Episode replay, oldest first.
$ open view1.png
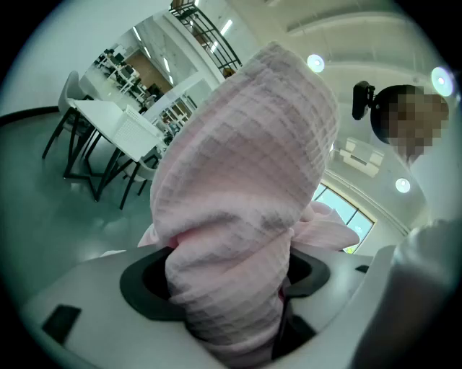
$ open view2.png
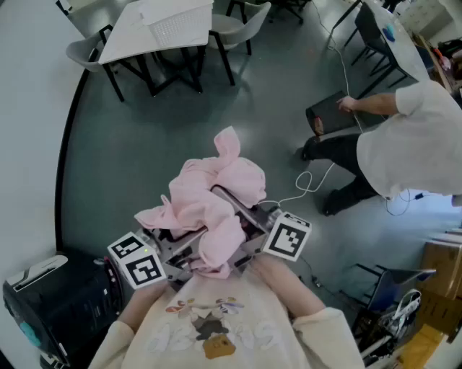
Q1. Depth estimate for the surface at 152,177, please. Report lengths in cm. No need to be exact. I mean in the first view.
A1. ~101 centimetres.

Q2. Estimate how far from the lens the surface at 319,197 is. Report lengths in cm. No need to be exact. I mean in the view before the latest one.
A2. ~428 centimetres.

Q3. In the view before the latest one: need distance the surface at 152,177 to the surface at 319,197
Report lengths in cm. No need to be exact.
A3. ~610 centimetres.

